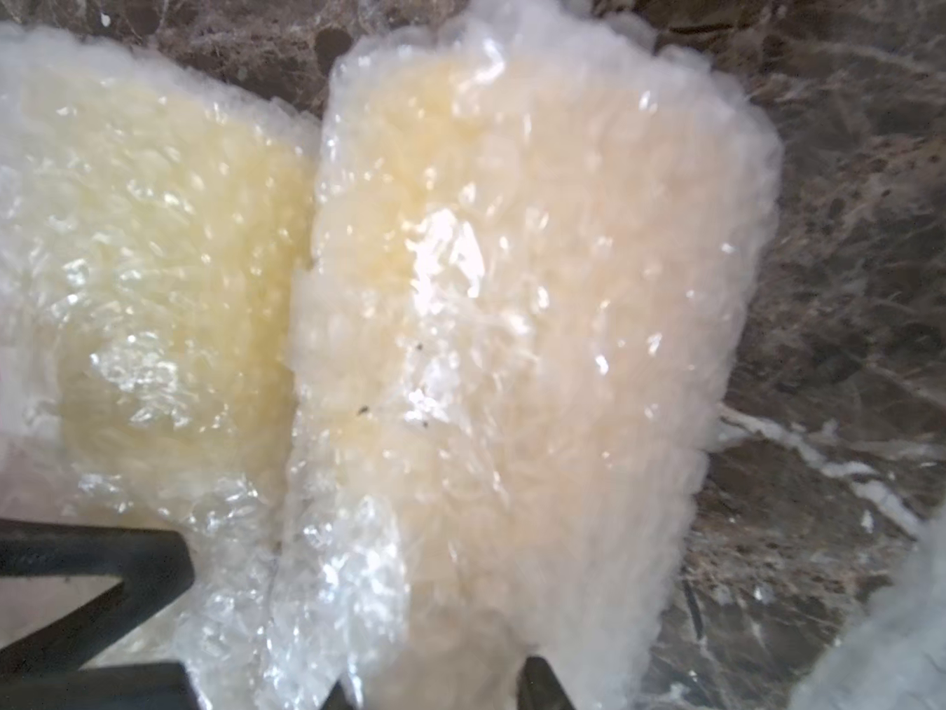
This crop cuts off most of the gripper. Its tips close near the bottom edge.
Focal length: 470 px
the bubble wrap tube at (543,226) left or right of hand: right
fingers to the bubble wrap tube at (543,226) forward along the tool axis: 0.5 inches
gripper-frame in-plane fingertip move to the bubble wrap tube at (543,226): right by 0.6 inches; up by 3.2 inches
